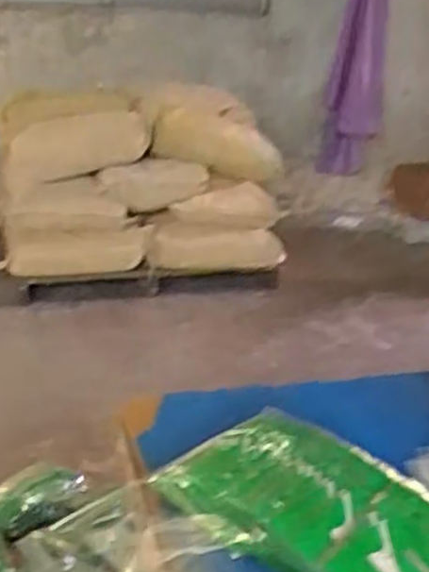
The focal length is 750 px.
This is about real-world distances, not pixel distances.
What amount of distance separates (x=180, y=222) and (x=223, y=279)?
0.904 ft

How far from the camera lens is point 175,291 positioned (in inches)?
113.12

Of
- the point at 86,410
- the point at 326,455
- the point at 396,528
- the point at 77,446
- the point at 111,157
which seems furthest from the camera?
the point at 111,157

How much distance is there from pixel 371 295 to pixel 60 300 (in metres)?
1.16

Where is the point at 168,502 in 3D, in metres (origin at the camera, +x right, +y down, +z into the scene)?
(-0.041, 0.194, 0.656)

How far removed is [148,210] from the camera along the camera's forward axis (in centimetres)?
274.7

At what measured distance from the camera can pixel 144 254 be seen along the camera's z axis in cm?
285.2

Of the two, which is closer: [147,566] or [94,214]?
[147,566]

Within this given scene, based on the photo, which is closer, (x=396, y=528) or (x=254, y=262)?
(x=396, y=528)

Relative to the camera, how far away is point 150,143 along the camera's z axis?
2594mm

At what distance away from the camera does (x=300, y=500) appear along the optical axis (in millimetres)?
623

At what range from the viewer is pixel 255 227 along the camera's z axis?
2718 mm

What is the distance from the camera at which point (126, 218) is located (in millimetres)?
2776

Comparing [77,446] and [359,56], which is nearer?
[77,446]

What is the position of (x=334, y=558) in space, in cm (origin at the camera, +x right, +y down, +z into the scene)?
(9.3, 21.1, 56.8)

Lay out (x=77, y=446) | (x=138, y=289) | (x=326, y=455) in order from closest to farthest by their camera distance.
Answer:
(x=326, y=455) < (x=77, y=446) < (x=138, y=289)

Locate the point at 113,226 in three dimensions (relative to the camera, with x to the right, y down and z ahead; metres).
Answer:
(-0.370, -0.216, 2.782)

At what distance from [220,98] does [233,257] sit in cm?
55.9

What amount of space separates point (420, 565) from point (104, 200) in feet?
7.52

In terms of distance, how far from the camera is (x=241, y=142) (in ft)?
8.55

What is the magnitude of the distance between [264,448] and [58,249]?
222.4 cm

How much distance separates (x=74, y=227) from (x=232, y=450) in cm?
217.8

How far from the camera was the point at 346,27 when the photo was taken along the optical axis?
2773 mm
